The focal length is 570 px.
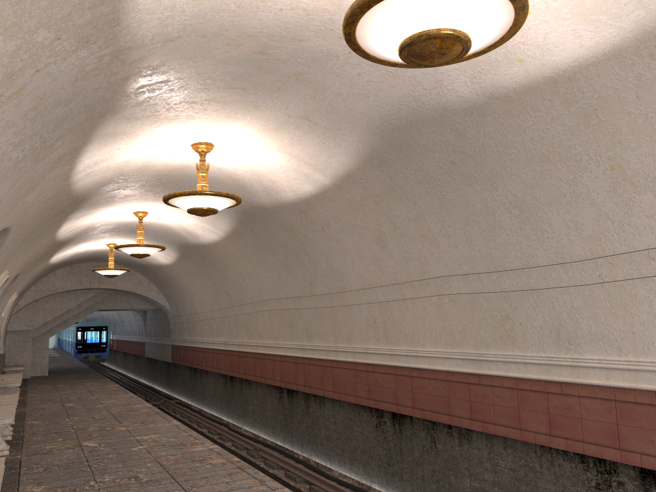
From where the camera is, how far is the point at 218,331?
53.4 ft

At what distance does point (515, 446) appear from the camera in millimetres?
6418

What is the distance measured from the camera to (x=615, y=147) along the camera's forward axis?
182 inches

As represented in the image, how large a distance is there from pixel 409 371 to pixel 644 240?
4.06 m

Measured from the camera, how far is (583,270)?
5412 millimetres

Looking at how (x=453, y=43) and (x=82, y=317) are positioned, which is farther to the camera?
(x=82, y=317)

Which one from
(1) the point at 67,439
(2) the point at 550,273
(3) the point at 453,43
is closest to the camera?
(3) the point at 453,43

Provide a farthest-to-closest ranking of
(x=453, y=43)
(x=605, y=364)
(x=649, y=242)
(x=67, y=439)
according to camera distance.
1. (x=67, y=439)
2. (x=605, y=364)
3. (x=649, y=242)
4. (x=453, y=43)

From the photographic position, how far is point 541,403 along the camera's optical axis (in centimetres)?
598

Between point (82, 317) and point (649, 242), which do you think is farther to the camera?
point (82, 317)

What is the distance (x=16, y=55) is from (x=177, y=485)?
183 inches

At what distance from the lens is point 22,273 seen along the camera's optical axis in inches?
493

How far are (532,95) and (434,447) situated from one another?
4969mm

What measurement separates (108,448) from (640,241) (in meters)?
7.07

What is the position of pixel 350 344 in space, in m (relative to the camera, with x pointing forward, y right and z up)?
(9.60, 0.37, -1.67)

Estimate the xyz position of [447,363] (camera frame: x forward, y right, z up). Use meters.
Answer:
(7.33, 1.54, -1.52)

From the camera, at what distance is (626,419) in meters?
5.13

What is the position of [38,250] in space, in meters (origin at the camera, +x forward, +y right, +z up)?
(11.38, -5.79, -0.10)

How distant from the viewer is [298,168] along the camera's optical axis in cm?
779

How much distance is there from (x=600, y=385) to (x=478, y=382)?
169 centimetres

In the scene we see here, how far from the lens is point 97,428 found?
948 cm

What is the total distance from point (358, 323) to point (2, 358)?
46.1 ft

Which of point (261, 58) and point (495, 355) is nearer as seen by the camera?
point (261, 58)
